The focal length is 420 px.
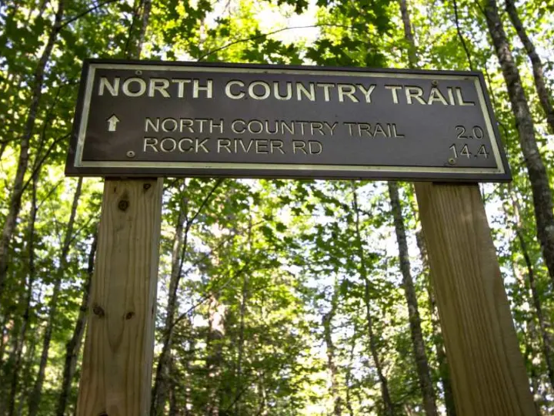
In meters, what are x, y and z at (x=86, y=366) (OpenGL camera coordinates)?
(-0.62, -0.52, -1.37)

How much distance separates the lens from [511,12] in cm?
460

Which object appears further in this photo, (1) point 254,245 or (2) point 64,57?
(1) point 254,245

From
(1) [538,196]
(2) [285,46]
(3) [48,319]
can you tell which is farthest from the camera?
(3) [48,319]

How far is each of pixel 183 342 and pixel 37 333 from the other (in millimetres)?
8603

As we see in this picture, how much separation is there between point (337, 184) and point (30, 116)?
7.61m

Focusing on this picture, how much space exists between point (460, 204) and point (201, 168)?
105cm

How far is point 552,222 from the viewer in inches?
136

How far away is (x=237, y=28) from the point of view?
10.6m

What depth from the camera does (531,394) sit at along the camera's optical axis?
1431mm

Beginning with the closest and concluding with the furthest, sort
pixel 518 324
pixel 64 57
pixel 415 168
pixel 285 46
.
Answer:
pixel 415 168 → pixel 285 46 → pixel 64 57 → pixel 518 324

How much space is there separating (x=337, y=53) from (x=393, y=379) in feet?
37.3

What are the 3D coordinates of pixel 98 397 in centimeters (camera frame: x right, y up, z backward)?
(-57, -60, -134)

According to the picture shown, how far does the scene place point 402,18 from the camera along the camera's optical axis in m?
8.78

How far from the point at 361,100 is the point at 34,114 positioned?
3533 mm

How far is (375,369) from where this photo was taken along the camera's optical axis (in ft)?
38.9

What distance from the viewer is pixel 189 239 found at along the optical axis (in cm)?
1389

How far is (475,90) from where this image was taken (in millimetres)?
1843

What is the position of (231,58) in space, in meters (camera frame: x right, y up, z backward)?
(-0.98, 3.24, -9.06)

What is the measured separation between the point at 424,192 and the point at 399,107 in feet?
1.24

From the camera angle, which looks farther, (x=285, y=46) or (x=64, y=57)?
(x=64, y=57)

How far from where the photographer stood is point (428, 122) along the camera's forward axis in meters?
1.74

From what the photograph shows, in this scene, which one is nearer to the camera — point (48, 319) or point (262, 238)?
point (48, 319)
